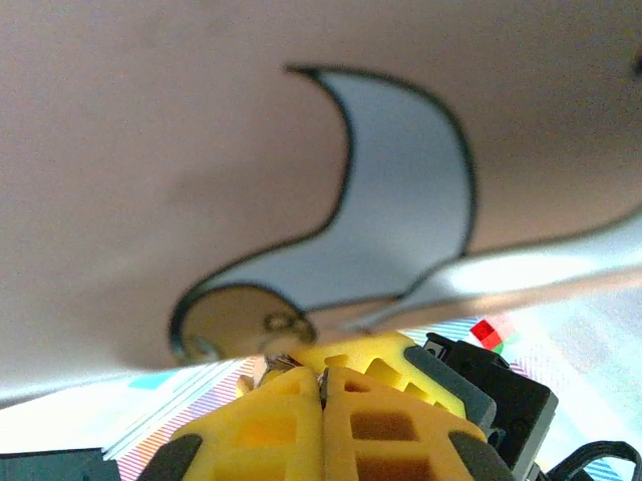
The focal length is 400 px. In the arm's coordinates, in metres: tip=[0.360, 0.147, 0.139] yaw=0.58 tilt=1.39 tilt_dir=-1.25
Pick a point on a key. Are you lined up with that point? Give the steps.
Key: pixel (322, 389)
Where the gripper would land, going straight down: right of the image
Offset right in the image ≈ -0.006 m
Offset up in the image ≈ 0.013 m
Image right, in the arm's axes = (cos(yaw), sin(yaw)) = (cos(0.58), sin(0.58)) = (0.836, 0.548)
Image up, in the arm's axes = (-sin(yaw), cos(yaw)) = (-0.548, 0.836)
Move = offset right × image right + offset up × image up = -0.006 × (0.836, 0.548) + 0.013 × (-0.548, 0.836) = (-0.012, 0.008) m
Goal = tip + move = (0.360, 0.147) + (-0.012, 0.008) = (0.348, 0.155) m
Distance to move = √((-0.012)² + 0.008²) = 0.014 m
Lined up (within 0.02 m)? 0.014 < 0.02, so yes
